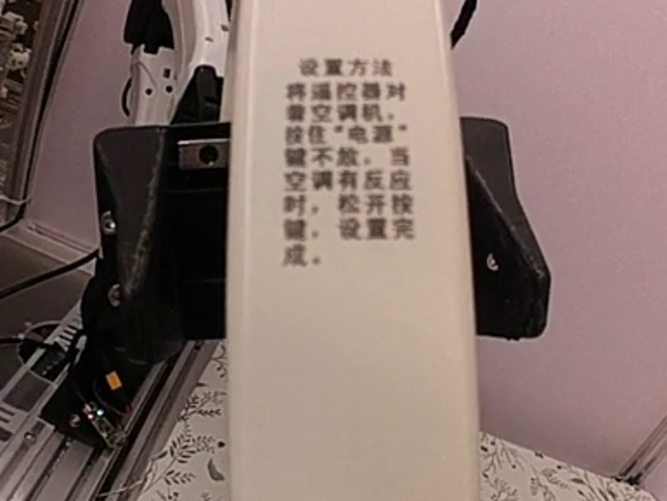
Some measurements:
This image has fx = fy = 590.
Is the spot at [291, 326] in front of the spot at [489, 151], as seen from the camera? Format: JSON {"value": true}
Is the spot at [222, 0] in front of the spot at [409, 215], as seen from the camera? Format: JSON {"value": false}
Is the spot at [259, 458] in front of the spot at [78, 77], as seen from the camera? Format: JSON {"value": true}
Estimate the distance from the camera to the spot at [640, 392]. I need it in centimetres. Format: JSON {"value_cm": 78.8}
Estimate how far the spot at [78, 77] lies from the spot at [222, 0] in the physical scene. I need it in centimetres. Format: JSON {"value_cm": 37.4}
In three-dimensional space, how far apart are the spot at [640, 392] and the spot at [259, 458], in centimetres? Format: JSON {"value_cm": 88.6}
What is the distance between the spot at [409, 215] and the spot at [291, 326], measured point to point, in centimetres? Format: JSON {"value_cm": 1.8}
